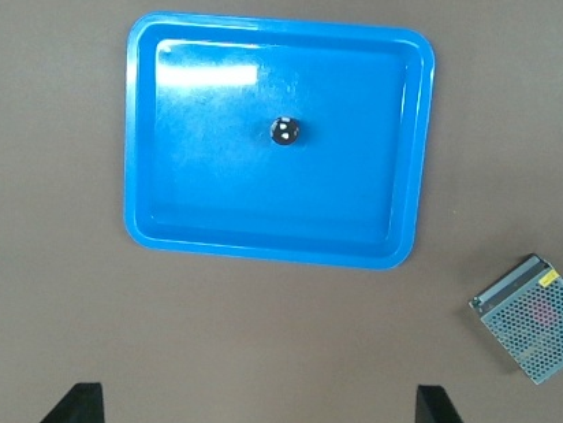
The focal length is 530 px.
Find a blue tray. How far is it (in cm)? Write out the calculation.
Pixel: (216, 184)
Opposite edges: (126, 127), (423, 151)
Size in the image = √((423 − 126)² + (151 − 127)²) = 298 px
Actual size ≈ 33.3 cm
Depth = focal length × actual size / size in the image = 530 × 33.3 / 298 = 59.2 cm
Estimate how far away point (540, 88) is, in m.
0.588
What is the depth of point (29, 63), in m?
0.611
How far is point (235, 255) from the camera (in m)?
0.616
